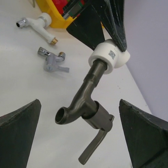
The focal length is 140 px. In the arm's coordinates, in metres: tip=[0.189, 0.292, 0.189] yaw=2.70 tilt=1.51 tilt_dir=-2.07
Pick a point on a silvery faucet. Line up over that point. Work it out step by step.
Silvery faucet: pixel (54, 63)
Going straight down, the gripper lands at: (79, 103)
Error right in the image ≈ 0.026 m (measured parallel to the ground, though from here the point appears left of the landing spot)
Error up in the image ≈ 0.187 m
Image right, in the arm's axes = (cos(yaw), sin(yaw)) = (cos(2.70), sin(2.70)) = (-0.904, 0.427)
Image up, in the arm's axes = (-sin(yaw), cos(yaw)) = (-0.427, -0.904)
Move = error right * image right + error up * image up = 0.026 * (-0.904, 0.427) + 0.187 * (-0.427, -0.904) = (-0.103, -0.158) m
Goal = tip + move = (0.189, 0.292) + (-0.103, -0.158) = (0.086, 0.134) m
Length of the move = sqrt((-0.103)^2 + (-0.158)^2) = 0.189 m
Lined up before the move (within 0.02 m)? 0.189 >= 0.02, so no
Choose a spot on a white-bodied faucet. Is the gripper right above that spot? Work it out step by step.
White-bodied faucet: pixel (40, 26)
Going straight down, the gripper lands at: (79, 103)
Error right in the image ≈ -0.035 m
Error up in the image ≈ 0.294 m
Image right, in the arm's axes = (cos(yaw), sin(yaw)) = (cos(2.70), sin(2.70)) = (-0.904, 0.427)
Image up, in the arm's axes = (-sin(yaw), cos(yaw)) = (-0.427, -0.904)
Move = error right * image right + error up * image up = -0.035 * (-0.904, 0.427) + 0.294 * (-0.427, -0.904) = (-0.094, -0.281) m
Goal = tip + move = (0.189, 0.292) + (-0.094, -0.281) = (0.095, 0.011) m
Length of the move = sqrt((-0.094)^2 + (-0.281)^2) = 0.296 m
Lined up (within 0.02 m)? 0.296 >= 0.02, so no
